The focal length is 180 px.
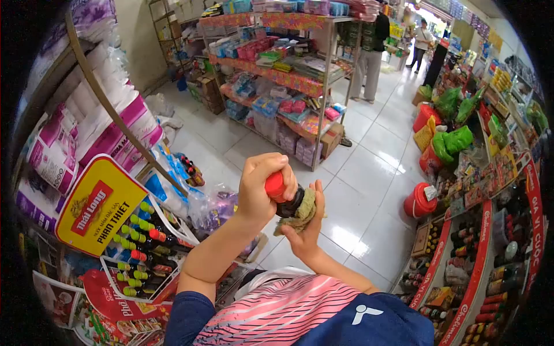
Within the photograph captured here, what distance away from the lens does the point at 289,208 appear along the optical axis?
0.267 meters

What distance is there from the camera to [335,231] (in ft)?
4.264

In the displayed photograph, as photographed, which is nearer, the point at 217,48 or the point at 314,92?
the point at 314,92

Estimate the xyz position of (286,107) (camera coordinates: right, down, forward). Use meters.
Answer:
(0.032, -0.481, 1.204)

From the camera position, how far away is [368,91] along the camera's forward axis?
1830 mm

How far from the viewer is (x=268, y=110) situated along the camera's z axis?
4.126ft

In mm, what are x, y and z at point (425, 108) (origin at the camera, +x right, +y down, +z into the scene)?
(1685, -782, 1476)

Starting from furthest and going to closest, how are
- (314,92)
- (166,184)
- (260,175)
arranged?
(314,92) > (166,184) > (260,175)

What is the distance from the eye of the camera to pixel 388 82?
86.52 inches

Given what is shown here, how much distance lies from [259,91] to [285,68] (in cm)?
39.6

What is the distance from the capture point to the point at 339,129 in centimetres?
136.9

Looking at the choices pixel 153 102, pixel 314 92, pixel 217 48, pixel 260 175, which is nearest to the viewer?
pixel 260 175

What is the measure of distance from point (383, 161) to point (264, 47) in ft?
4.724

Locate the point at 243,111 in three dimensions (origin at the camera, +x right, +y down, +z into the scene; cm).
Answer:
(-40.3, -66.0, 174.5)

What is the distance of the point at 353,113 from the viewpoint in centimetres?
183.1

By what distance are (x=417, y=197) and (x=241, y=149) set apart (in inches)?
65.73

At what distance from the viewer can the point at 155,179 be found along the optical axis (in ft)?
2.106

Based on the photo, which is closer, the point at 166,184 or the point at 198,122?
the point at 166,184

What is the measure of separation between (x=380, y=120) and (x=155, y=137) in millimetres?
2097

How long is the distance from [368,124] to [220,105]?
1641 mm

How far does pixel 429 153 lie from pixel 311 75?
138.1cm

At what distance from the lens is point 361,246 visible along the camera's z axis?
46.86 inches

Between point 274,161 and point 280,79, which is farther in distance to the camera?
point 280,79
